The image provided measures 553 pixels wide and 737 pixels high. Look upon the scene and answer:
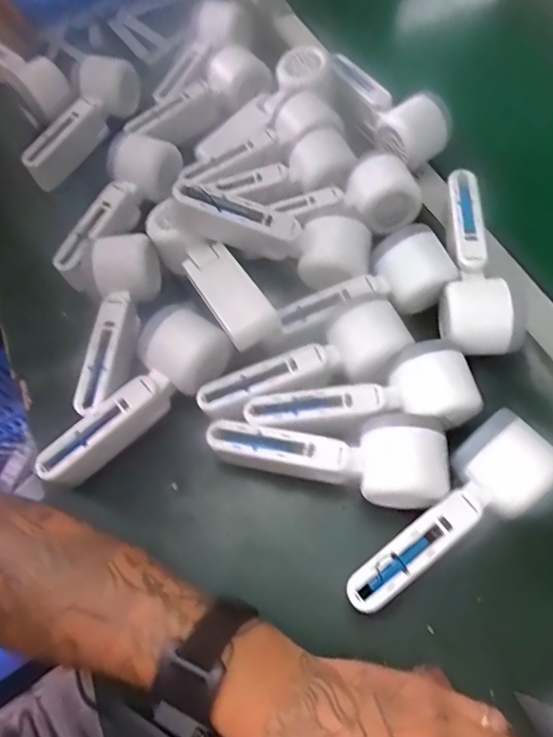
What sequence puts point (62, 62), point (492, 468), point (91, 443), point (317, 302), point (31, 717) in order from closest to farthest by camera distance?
point (492, 468) < point (91, 443) < point (317, 302) < point (31, 717) < point (62, 62)

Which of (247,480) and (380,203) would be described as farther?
(380,203)

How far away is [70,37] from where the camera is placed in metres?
0.631

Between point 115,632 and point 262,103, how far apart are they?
0.489 metres

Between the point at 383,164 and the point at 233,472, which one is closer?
the point at 233,472

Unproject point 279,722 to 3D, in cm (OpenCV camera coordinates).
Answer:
(0.2, 17.5, 24.9)

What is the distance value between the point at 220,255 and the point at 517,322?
237mm

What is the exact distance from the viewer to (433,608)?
358 mm

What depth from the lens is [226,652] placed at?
0.271 meters

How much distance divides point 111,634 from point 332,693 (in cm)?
12.5

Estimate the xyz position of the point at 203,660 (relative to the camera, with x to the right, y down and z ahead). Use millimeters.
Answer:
(-38, 155, 267)

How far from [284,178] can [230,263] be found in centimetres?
11.3

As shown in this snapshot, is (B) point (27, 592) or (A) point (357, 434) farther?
(A) point (357, 434)

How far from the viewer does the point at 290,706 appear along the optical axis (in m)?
0.254

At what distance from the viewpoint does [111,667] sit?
289 millimetres

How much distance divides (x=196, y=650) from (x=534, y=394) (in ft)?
0.982

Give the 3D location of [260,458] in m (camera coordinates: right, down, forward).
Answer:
(-0.011, 0.064, 0.359)

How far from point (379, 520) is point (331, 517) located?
0.114 ft

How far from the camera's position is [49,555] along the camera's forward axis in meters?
0.298

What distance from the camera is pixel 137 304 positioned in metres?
0.441

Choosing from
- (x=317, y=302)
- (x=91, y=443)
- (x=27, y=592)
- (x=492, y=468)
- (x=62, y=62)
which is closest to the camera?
(x=27, y=592)

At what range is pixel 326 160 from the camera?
0.494 m

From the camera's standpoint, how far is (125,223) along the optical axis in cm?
47.1
